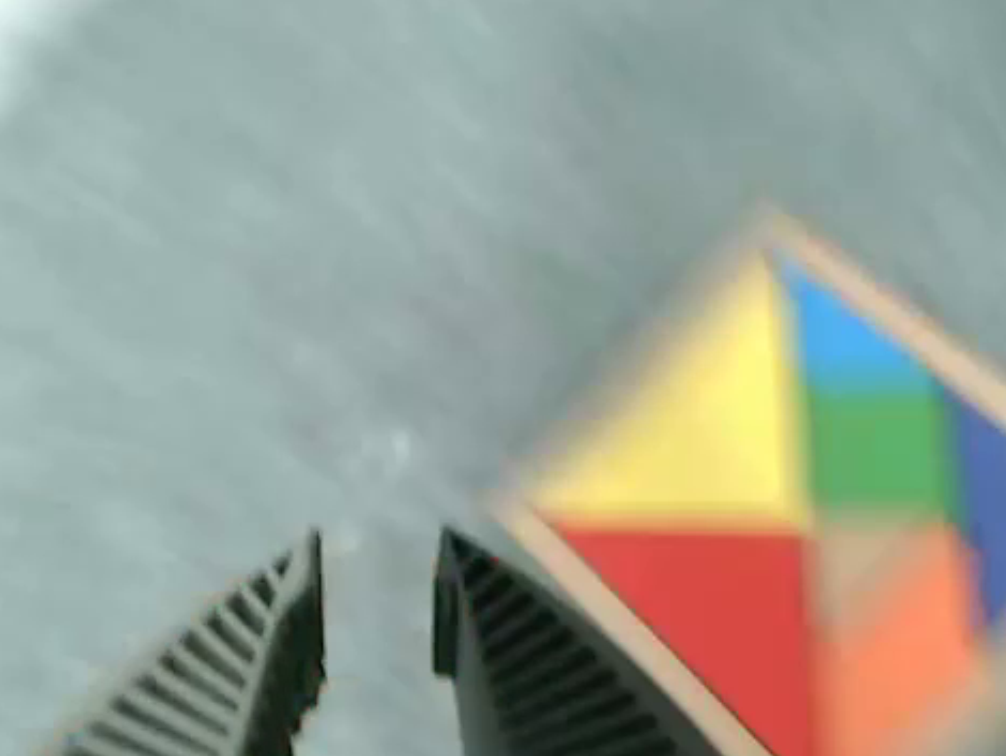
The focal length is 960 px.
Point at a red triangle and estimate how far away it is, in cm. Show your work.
Location: (718, 596)
Edge pixels: (683, 660), (801, 544)
Span in the image = √((801 - 683)² + (660 - 544)²) = 165 px
True span ≈ 4.2 cm
Distance from the camera = focal length × true span / span in the image = 960 × 4.2 / 165 = 24.4 cm
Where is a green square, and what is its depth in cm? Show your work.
Location: (880, 442)
Edge pixels: (882, 392), (882, 508)
Span in the image = 508 - 392 = 116 px
True span ≈ 3.0 cm
Distance from the camera = focal length × true span / span in the image = 960 × 3.0 / 116 = 24.8 cm
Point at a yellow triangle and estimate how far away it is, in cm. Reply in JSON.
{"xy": [698, 450], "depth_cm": 25.9}
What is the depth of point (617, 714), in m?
0.10
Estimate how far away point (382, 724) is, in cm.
27.8
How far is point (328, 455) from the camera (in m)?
0.30
